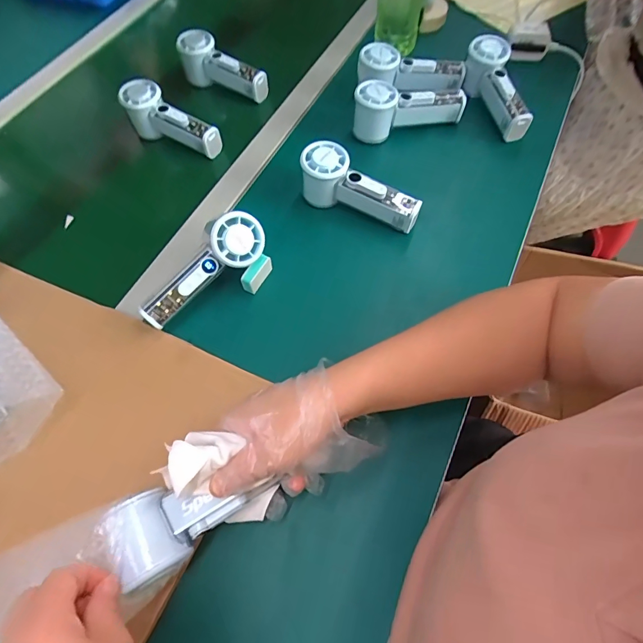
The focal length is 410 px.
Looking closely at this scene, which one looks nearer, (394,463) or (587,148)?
(394,463)

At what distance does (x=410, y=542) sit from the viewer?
37.2 cm

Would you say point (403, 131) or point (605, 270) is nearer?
point (403, 131)

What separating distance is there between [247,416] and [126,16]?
2.961 feet

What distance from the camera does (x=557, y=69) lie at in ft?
2.061

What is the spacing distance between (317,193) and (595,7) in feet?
1.669

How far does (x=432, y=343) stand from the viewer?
346 mm

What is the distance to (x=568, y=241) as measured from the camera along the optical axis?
3.601 ft

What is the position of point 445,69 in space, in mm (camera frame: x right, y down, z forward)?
(176, -357, 577)

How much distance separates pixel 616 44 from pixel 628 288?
61.2cm

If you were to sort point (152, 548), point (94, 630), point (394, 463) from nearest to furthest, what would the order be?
point (94, 630) → point (152, 548) → point (394, 463)

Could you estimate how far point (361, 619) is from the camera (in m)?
0.354

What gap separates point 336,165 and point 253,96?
25.5 centimetres

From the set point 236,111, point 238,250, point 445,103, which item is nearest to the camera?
point 238,250

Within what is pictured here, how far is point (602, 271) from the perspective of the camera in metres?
0.833

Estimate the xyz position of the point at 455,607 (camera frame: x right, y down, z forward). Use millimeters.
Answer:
(75, 160, 226)

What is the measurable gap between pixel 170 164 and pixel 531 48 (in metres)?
0.598

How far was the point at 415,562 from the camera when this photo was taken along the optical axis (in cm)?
33.2

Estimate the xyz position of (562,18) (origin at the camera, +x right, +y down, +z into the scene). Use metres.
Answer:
(0.399, -0.501, 0.669)

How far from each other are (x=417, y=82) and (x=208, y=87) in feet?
1.090

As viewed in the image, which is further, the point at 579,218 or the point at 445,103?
the point at 579,218

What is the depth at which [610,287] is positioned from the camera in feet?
1.016

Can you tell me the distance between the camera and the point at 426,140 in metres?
0.587
